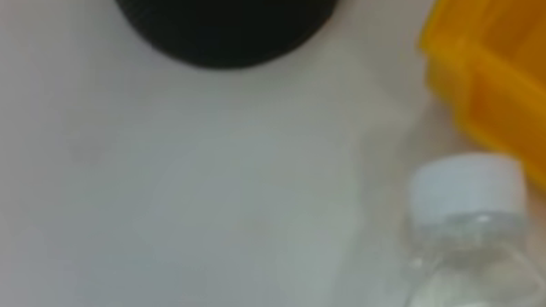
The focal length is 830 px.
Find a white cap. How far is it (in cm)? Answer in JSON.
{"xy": [473, 183], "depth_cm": 22.5}
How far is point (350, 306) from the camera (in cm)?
25.6
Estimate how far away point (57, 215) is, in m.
0.26
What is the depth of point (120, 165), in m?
0.27
